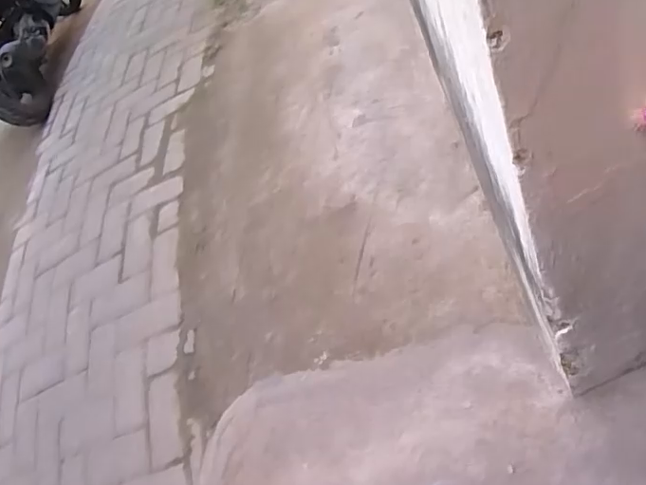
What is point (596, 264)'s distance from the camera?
1.547ft

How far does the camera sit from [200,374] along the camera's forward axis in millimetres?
1191

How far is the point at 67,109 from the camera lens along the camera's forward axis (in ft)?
7.927

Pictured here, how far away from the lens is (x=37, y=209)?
2.040 m

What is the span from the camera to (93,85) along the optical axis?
7.957ft

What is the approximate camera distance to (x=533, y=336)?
0.847 m

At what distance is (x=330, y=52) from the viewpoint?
1607 mm
